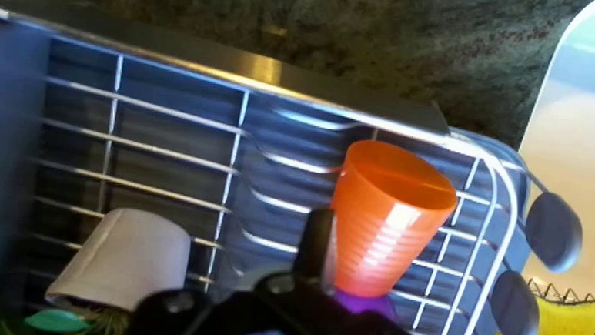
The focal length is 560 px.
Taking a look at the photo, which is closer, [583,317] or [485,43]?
[485,43]

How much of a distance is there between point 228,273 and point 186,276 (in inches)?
1.24

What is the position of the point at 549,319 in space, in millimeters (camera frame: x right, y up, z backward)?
(246, -150, -525)

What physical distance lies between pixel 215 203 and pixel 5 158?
0.13m

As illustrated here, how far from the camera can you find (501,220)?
1.265 ft

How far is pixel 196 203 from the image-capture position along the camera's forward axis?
422 mm

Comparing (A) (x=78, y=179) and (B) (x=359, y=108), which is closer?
(B) (x=359, y=108)

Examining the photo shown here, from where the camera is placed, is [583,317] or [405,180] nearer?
[405,180]

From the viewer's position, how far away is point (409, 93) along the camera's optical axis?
41.9 cm

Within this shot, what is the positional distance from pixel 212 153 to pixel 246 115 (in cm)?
3.9

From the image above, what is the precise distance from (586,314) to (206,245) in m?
0.37

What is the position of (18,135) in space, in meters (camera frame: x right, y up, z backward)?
(-0.172, 0.020, -0.382)

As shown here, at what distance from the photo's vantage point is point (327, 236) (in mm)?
140

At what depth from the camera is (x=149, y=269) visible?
0.38 meters

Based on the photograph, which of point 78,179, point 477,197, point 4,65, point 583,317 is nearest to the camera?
point 4,65

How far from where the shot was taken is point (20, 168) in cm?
39.8

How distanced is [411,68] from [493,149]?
0.12 m

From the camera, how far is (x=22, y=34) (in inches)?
13.81

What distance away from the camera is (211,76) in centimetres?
31.8

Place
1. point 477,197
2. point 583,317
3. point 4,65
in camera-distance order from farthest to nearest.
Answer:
point 583,317, point 477,197, point 4,65

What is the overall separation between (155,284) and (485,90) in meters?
0.27

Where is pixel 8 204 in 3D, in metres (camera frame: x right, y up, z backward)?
(-0.183, -0.024, -0.394)

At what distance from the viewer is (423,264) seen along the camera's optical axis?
41.2 cm
